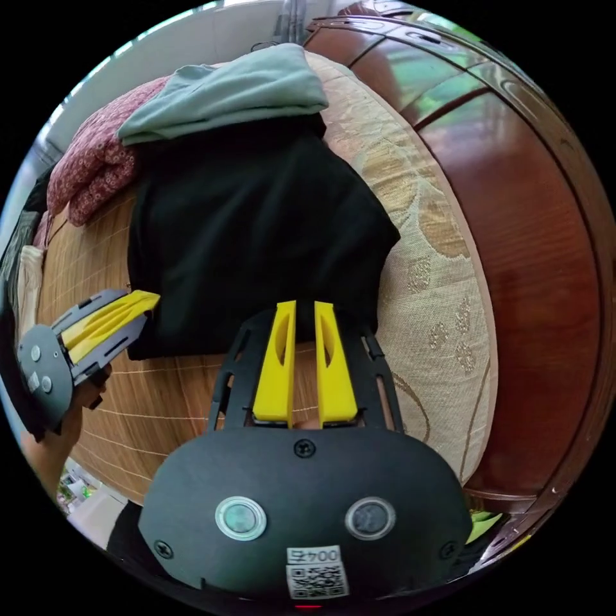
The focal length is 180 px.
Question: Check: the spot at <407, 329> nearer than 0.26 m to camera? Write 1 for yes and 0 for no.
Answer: 1

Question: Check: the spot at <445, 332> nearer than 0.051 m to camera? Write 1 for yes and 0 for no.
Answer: 0

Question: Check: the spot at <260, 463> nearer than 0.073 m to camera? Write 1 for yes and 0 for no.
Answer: 1

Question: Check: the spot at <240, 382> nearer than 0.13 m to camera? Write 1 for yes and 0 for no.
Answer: 1

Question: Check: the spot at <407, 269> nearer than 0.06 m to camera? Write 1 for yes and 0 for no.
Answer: 0

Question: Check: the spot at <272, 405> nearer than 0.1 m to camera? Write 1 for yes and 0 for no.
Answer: 1

